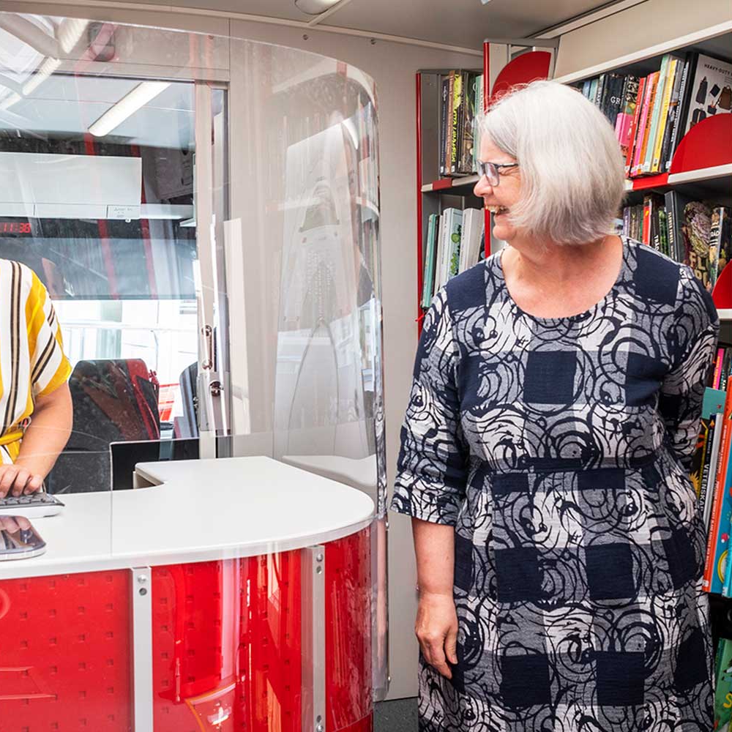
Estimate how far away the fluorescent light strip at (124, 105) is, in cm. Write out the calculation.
Edges: (91, 135), (160, 81)
True size ≈ 11.3 cm
Size in pixels = √((160 - 91)² + (135 - 81)²) = 88 px
Focal length ≈ 940 px
Distance from the camera = focal length · true size / size in pixels = 940 · 11.3 / 88 = 120.7 cm
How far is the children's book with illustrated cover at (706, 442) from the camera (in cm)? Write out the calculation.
Edges: (716, 389), (696, 490)
True size ≈ 22.3 cm
Size in pixels = √((716 - 696)² + (490 - 389)²) = 103 px
Distance from the camera = focal length · true size / size in pixels = 940 · 22.3 / 103 = 203.5 cm
